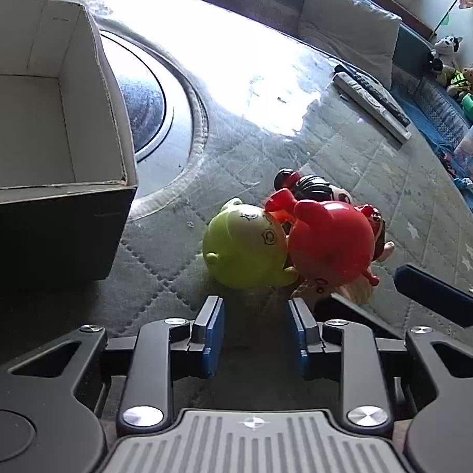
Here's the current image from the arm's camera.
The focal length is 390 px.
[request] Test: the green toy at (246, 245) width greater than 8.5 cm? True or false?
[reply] False
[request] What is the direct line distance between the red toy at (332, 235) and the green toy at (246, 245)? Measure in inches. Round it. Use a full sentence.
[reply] The red toy at (332, 235) and the green toy at (246, 245) are 2 in apart.
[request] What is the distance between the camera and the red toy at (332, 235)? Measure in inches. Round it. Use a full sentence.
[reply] Seen from the camera, the red toy at (332, 235) lies at a depth of 8 in.
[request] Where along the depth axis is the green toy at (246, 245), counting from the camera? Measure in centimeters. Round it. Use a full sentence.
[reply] Measured from the camera, the green toy at (246, 245) is 20 cm away.
